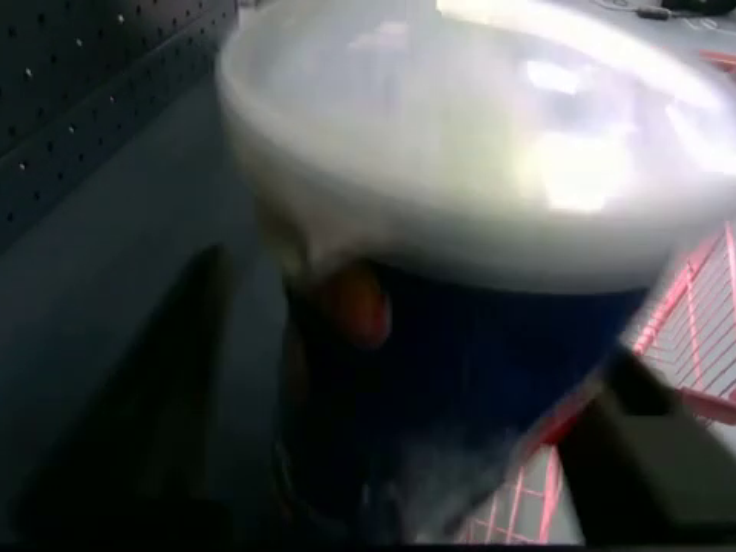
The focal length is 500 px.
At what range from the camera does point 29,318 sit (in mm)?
265

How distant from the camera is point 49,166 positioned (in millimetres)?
331

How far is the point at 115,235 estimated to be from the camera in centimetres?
32.2

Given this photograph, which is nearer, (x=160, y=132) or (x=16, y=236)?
(x=16, y=236)

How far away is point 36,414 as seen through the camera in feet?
0.74

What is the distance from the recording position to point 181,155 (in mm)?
398

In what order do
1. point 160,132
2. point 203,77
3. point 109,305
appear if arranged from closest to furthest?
point 109,305, point 160,132, point 203,77

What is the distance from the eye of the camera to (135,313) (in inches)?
10.84

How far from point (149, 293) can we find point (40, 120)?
0.486ft

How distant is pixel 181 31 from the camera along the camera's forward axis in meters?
0.46

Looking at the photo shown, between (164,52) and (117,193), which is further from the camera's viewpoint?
(164,52)

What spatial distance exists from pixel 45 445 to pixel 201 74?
403mm

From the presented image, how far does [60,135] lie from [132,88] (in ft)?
0.30

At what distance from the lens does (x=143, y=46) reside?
410 millimetres

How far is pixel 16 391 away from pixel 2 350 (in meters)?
0.03

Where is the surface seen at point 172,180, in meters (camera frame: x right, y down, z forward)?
(-0.149, -0.072, 0.372)

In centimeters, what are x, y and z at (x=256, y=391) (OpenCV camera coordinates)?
(-5.7, 5.9, 24.9)

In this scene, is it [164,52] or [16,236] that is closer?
[16,236]

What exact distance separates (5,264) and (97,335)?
0.306 feet

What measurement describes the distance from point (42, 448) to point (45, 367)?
0.05 m

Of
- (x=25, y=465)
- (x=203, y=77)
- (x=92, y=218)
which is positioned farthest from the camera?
(x=203, y=77)

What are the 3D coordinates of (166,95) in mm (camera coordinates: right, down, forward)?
(-188, -167, 453)

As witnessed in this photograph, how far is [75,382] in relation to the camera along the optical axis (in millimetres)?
239
